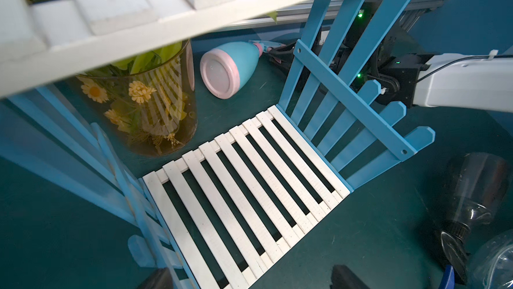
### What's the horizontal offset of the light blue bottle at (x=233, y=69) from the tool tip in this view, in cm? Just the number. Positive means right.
-3.4

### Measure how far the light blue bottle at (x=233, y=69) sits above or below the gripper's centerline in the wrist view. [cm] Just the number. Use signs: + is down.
-5.3

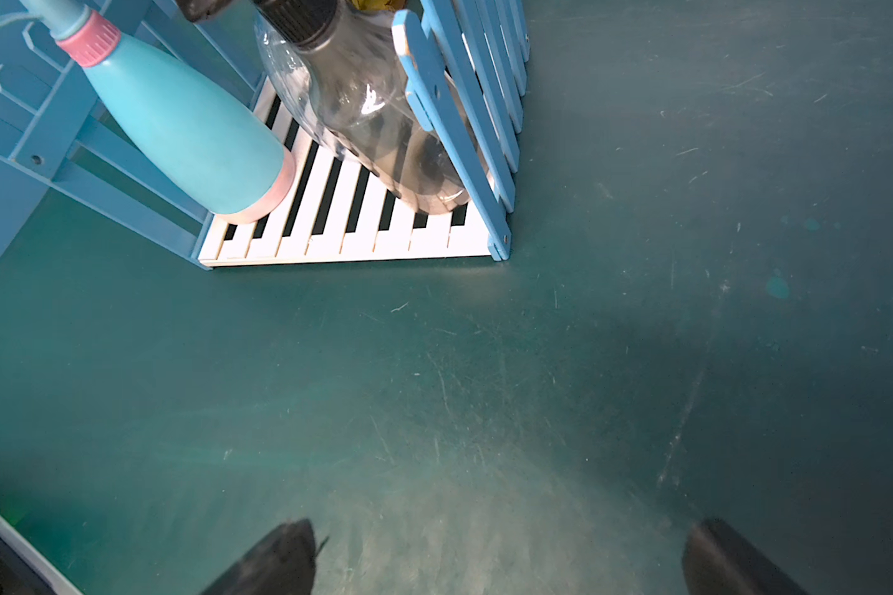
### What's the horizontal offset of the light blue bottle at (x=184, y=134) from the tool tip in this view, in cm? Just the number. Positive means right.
-22.7

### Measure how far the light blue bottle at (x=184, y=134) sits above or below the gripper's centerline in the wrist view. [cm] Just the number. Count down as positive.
-6.5

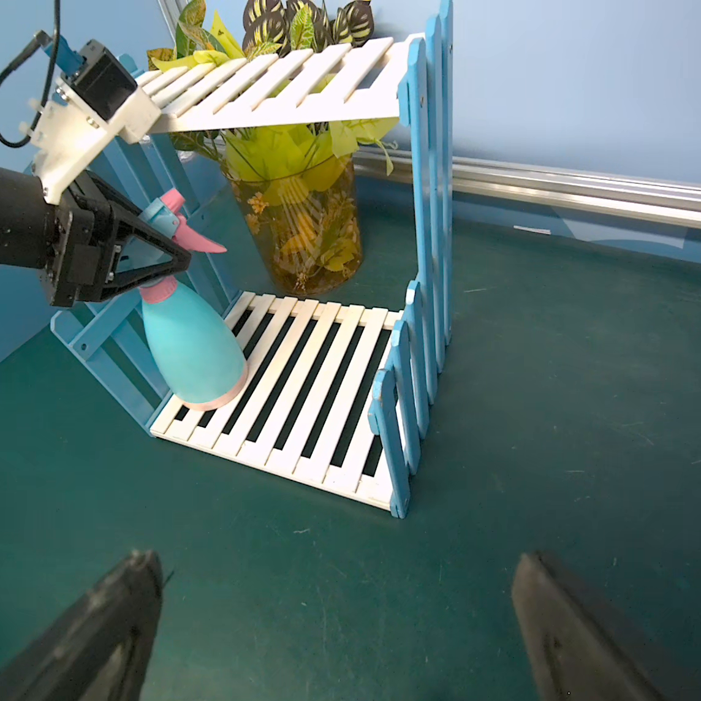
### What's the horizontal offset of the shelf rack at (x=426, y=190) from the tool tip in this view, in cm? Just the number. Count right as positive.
6.1

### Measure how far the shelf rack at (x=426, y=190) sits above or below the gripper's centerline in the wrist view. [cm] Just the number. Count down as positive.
-5.8

